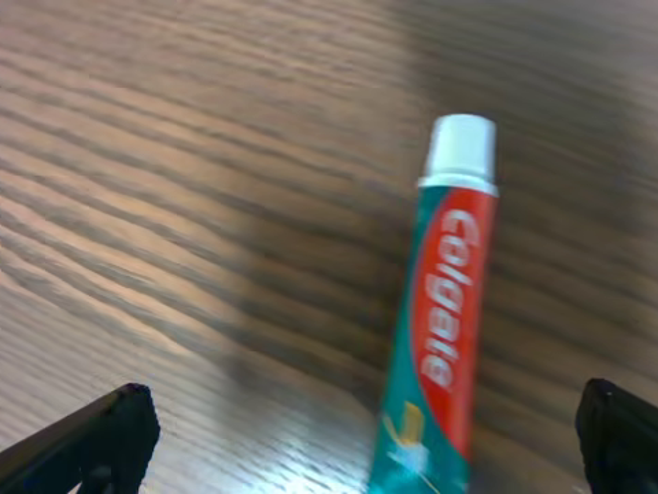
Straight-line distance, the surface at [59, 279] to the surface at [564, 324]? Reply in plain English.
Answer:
~171 millimeters
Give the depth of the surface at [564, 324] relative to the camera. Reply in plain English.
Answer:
133 millimeters, roughly.
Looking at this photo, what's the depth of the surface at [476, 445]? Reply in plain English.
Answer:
Depth: 131 millimeters.
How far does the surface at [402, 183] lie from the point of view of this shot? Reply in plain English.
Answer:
Estimated at 148 millimeters.
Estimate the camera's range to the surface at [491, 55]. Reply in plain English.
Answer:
About 151 millimeters.
